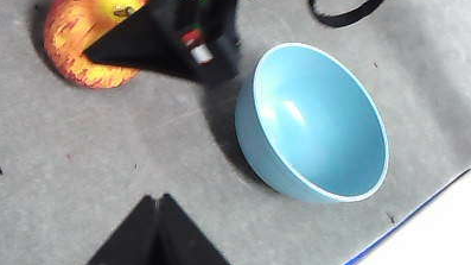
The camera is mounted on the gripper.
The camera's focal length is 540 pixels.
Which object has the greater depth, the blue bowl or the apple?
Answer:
The blue bowl
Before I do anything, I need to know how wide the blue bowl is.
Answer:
4.6 in
